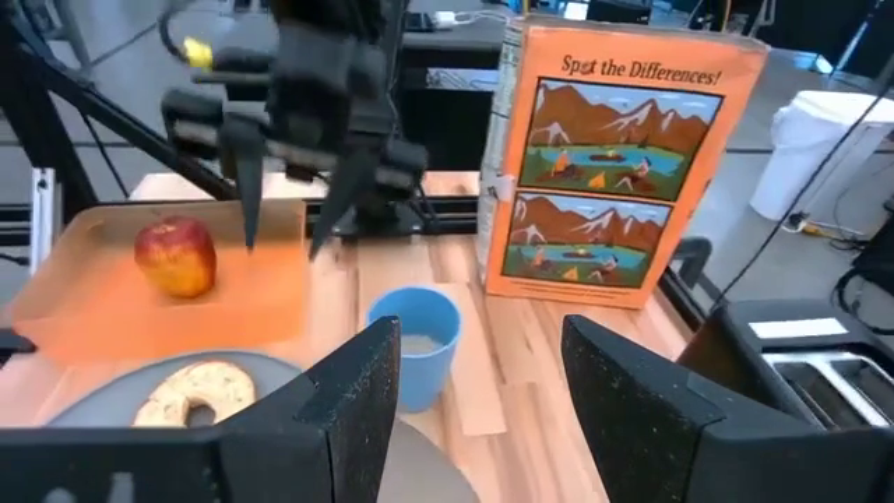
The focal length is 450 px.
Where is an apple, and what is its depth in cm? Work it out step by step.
Pixel: (175, 256)
Endpoints: (175, 217), (175, 296)
Apparent size = 296 - 217 = 79 px
True size ≈ 8.8 cm
Depth = focal length · true size / apparent size = 450 · 8.8 / 79 = 50.1 cm
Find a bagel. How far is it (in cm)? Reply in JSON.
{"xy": [213, 384], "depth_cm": 39.4}
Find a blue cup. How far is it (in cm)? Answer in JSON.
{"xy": [426, 312], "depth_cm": 41.6}
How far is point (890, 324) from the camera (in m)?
1.755
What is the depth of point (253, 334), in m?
0.447
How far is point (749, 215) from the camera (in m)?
2.430
